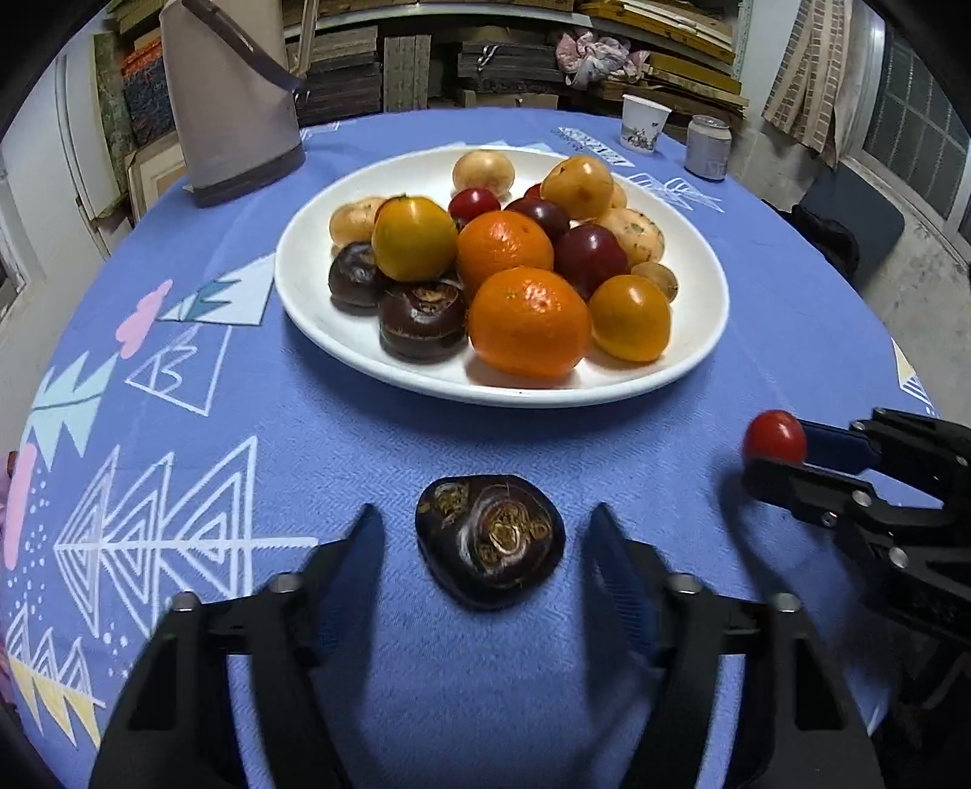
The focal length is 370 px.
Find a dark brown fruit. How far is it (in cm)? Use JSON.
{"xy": [490, 532], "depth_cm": 10.6}
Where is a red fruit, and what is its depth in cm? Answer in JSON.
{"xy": [777, 436], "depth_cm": 10.7}
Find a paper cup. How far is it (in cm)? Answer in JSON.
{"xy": [642, 124], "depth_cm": 37.2}
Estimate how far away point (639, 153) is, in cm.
40.5
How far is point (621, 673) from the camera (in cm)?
9.8
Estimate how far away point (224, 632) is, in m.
0.06
